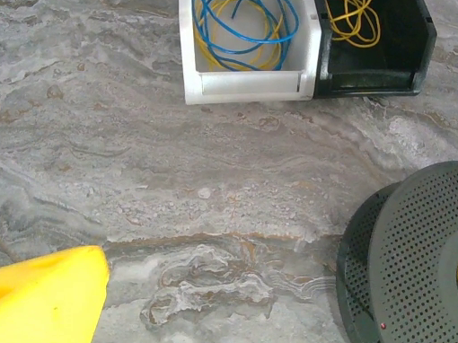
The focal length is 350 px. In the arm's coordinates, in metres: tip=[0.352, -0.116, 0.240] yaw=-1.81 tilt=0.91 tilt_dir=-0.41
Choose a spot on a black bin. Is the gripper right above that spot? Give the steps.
Black bin: at (402, 26)
Where the gripper would land: (224, 286)
Error right in the image ≈ 0.172 m
Error up in the image ≈ 0.257 m
Image right, in the arm's axes = (cos(yaw), sin(yaw)) = (cos(-1.81), sin(-1.81)) = (-0.237, -0.972)
Image up, in the arm's axes = (-sin(yaw), cos(yaw)) = (0.972, -0.237)
Move = error right * image right + error up * image up = 0.172 * (-0.237, -0.972) + 0.257 * (0.972, -0.237) = (0.209, -0.228) m
Target = tip + move = (0.352, -0.116) + (0.209, -0.228) = (0.561, -0.344) m
Length of the move = sqrt(0.209^2 + (-0.228)^2) = 0.309 m
Lined up (within 0.02 m)? 0.309 >= 0.02, so no
